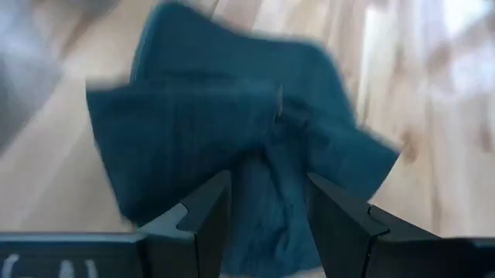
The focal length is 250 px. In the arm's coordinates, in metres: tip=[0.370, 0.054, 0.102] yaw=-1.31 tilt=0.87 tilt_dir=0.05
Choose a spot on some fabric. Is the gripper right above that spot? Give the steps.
Fabric: at (302, 140)
Spot straight below the gripper: (243, 214)
Offset right in the picture ≈ 0.041 m
Offset up in the picture ≈ 0.054 m
Picture right, in the arm's axes = (cos(yaw), sin(yaw)) = (cos(-1.31), sin(-1.31)) = (0.258, -0.966)
Picture up, in the arm's axes = (-sin(yaw), cos(yaw)) = (0.966, 0.258)
Move = offset right · picture right + offset up · picture up = 0.041 · (0.258, -0.966) + 0.054 · (0.966, 0.258) = (0.063, -0.026) m
Target = tip + move = (0.370, 0.054) + (0.063, -0.026) = (0.433, 0.028) m
Distance to move = √(0.063² + (-0.026)²) = 0.068 m
Lined up (within 0.02 m)? 0.068 ≥ 0.02, so no
